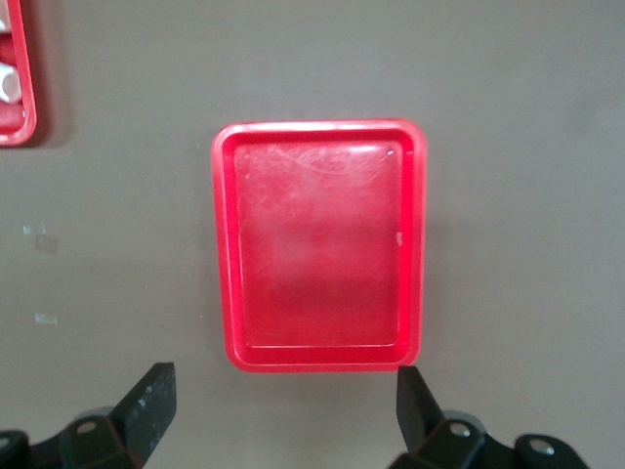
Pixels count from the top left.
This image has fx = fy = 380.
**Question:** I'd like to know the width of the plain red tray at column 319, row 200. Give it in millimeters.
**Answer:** Close to 267 mm.

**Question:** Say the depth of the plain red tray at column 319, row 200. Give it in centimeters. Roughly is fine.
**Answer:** Depth: 50 cm.

